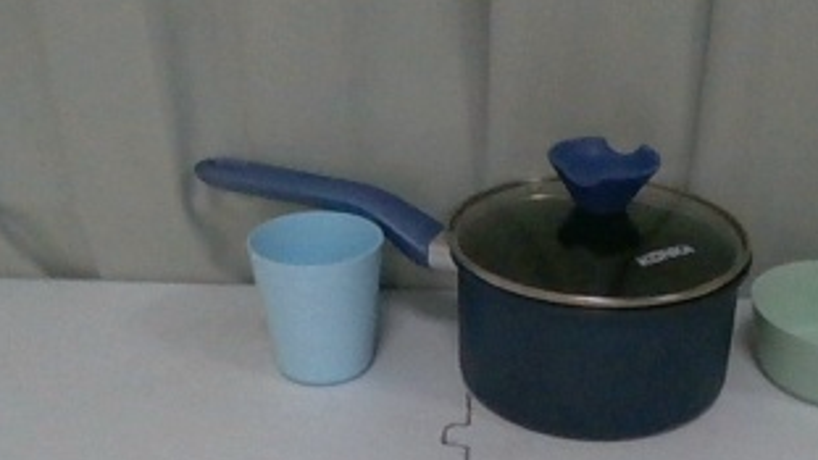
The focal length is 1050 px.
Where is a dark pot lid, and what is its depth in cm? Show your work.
Pixel: (666, 251)
Edge pixels: (453, 237), (747, 252)
Size in the image = sqrt((747 - 453)^2 + (252 - 237)^2) = 294 px
Physical size ≈ 16.2 cm
Depth = focal length * physical size / size in the image = 1050 * 16.2 / 294 = 57.9 cm
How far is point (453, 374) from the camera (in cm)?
64.0
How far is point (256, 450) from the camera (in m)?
0.570
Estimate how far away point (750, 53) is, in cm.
60.7
